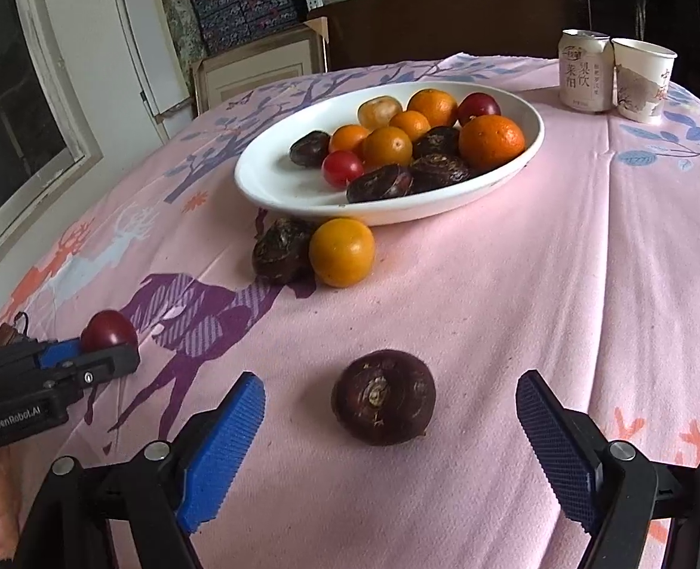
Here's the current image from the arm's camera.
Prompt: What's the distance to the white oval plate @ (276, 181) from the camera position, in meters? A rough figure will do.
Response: 0.30

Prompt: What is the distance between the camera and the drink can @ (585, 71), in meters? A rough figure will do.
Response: 0.27

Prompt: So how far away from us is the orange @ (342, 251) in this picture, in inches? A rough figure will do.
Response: 8

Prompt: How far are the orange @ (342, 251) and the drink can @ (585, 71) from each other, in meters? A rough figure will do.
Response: 0.32

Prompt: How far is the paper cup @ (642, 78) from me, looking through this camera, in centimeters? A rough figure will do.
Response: 23

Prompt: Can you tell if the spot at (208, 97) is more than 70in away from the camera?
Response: no

